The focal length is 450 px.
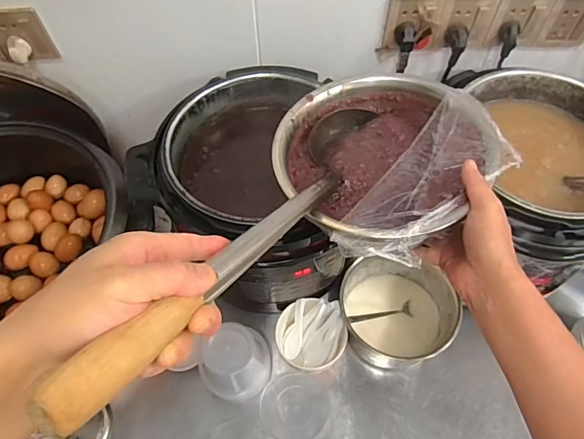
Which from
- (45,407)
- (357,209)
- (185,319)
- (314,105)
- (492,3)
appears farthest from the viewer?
(492,3)

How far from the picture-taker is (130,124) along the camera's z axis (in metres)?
0.94

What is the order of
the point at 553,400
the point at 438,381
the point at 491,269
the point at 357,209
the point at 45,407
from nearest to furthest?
1. the point at 45,407
2. the point at 553,400
3. the point at 491,269
4. the point at 357,209
5. the point at 438,381

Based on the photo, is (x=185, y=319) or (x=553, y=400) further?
(x=553, y=400)

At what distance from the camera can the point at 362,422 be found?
0.77 metres

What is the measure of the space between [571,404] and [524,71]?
572 mm

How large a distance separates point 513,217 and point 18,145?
859 mm

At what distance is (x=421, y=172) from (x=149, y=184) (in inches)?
15.22

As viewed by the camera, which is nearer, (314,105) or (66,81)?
(314,105)

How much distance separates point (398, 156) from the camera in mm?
541

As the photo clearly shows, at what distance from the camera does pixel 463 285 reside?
1.504 feet

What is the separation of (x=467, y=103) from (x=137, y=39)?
0.56 metres

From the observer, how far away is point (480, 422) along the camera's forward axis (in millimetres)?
758

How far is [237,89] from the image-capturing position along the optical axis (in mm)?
775

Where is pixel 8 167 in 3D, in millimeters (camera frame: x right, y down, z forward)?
(-537, -98, 859)

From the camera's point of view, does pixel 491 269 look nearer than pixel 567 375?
No

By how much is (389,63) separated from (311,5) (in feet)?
0.61

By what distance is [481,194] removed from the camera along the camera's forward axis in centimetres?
45.8

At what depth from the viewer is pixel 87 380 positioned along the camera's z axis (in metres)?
0.22

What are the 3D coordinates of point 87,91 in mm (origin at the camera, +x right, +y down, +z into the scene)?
(-392, -245, 870)

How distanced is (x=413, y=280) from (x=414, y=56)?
1.354 ft

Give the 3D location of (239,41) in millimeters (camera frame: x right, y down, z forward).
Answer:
(-89, -304, 775)

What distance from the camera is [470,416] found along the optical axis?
76.4 cm
